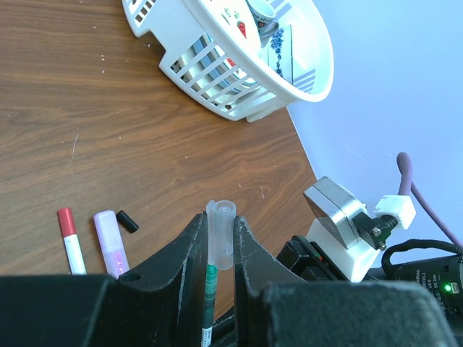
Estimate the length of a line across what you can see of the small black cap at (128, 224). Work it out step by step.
Physical size ≈ 3.1 cm
Edge pixels: (117, 213), (135, 231)
Size in the image = √((135 - 117)² + (231 - 213)²) = 25 px
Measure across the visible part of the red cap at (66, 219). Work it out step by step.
Physical size ≈ 2.9 cm
Edge pixels: (64, 208), (69, 235)
Size in the image = √((69 - 64)² + (235 - 208)²) = 27 px
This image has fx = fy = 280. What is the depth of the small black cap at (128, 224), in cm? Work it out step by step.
Depth = focal length · physical size / size in the image = 280 · 3.1 / 25 = 34.7 cm
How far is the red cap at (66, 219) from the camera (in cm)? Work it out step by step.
Depth = focal length · physical size / size in the image = 280 · 2.9 / 27 = 30.1 cm
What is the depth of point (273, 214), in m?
0.560
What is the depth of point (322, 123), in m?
0.742
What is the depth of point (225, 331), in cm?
21.7
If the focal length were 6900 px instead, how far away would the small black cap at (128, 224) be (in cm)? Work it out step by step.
Depth = focal length · physical size / size in the image = 6900 · 3.1 / 25 = 855.6 cm
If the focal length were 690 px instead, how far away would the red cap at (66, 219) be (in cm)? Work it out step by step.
Depth = focal length · physical size / size in the image = 690 · 2.9 / 27 = 74.1 cm
